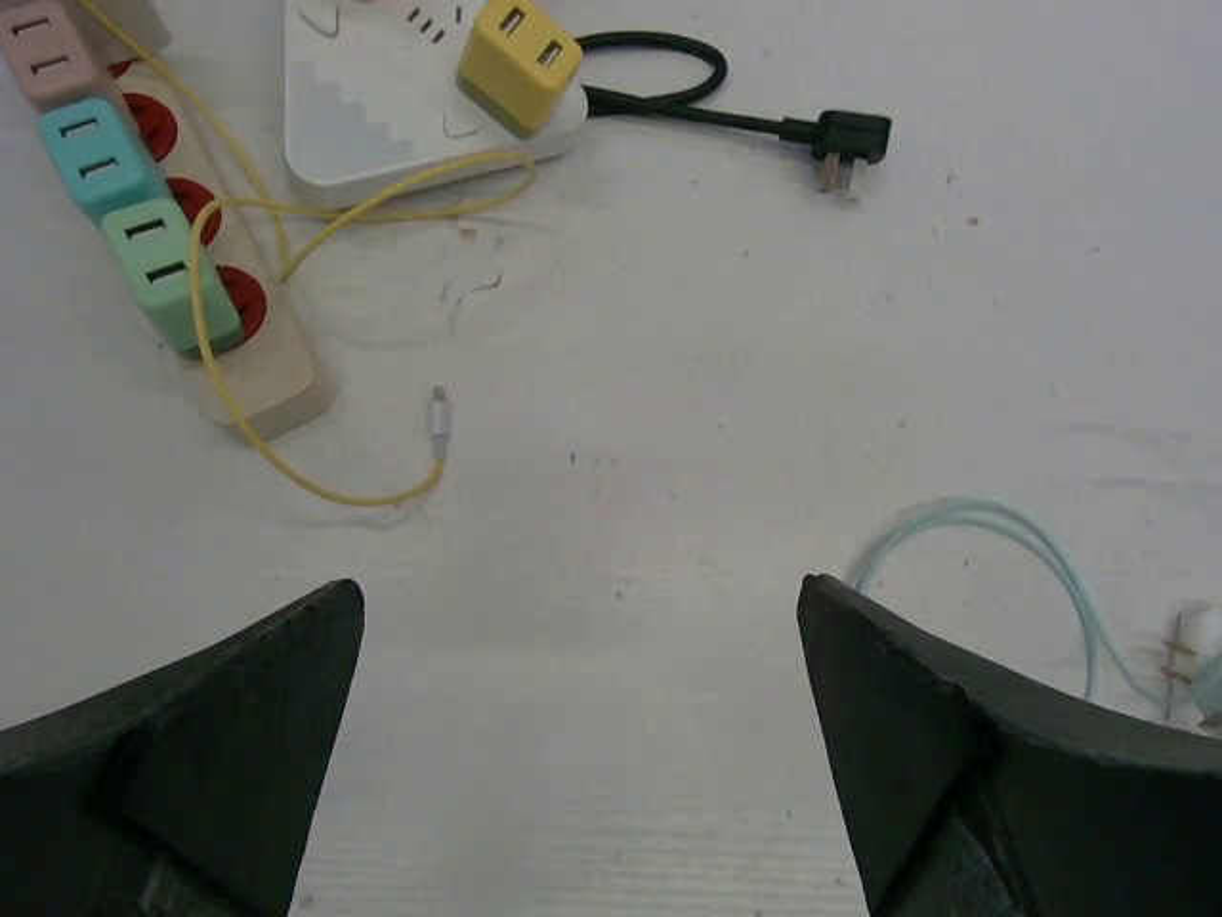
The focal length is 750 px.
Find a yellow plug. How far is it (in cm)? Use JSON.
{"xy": [520, 62], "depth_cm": 28.1}
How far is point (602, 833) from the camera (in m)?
0.29
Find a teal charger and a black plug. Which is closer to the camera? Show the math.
Teal charger: at (107, 170), depth ≈ 25.4 cm
Black plug: at (846, 138), depth ≈ 35.3 cm
Compare the depths: 25.4 < 35.3
Closer: teal charger
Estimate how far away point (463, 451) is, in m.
0.33
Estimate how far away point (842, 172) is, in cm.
38.5
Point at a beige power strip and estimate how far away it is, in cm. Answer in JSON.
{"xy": [277, 381], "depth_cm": 29.3}
